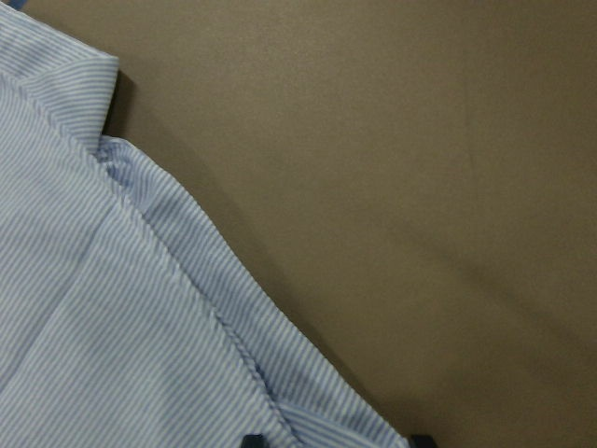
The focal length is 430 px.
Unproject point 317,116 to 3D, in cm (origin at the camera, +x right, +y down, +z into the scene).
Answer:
(0.7, -4.4, 17.8)

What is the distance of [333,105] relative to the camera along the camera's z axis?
17.8cm

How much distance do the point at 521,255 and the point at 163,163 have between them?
0.15 meters

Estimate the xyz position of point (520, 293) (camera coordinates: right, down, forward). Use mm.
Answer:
(76, 24, 149)

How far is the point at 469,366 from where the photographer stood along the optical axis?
0.485ft

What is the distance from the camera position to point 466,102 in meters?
0.17

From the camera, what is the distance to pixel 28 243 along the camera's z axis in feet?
0.58

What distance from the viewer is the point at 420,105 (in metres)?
0.17

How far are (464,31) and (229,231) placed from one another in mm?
124

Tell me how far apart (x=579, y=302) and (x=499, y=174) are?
2.01 inches

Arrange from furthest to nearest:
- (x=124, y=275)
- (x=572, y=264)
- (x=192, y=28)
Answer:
1. (x=192, y=28)
2. (x=124, y=275)
3. (x=572, y=264)

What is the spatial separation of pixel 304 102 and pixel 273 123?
0.051 feet

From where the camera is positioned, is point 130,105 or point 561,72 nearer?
point 561,72

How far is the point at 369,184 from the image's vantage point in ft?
0.55

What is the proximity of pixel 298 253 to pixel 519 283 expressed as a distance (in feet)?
0.26

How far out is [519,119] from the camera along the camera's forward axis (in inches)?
6.30

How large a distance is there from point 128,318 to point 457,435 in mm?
125

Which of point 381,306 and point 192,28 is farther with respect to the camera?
point 192,28

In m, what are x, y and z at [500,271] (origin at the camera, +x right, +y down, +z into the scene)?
(0.070, 0.017, 0.151)

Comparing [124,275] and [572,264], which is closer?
[572,264]

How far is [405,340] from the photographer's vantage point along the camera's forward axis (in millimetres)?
154

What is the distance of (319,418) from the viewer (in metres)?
0.15

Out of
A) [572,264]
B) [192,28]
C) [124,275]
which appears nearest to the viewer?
[572,264]
